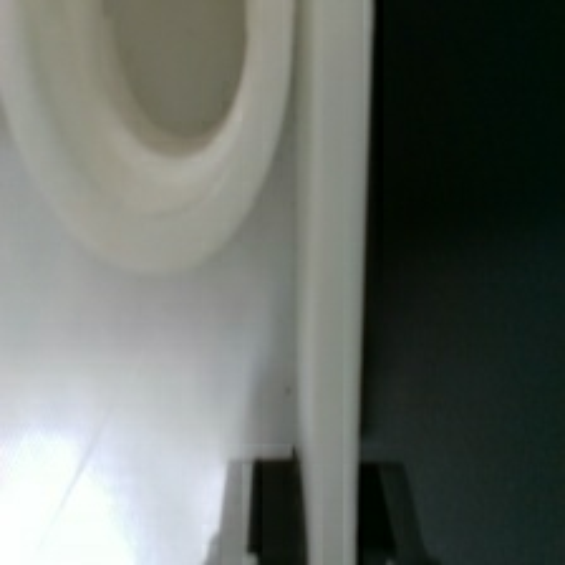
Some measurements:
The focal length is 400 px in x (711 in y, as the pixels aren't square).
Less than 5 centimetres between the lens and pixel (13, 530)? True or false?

False.

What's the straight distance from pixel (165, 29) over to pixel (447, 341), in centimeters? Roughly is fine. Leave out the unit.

7

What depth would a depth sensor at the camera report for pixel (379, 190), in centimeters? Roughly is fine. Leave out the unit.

8

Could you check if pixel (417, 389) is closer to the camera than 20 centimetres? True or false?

True.

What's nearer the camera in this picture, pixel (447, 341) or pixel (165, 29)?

pixel (165, 29)

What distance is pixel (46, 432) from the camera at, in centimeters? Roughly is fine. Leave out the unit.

8

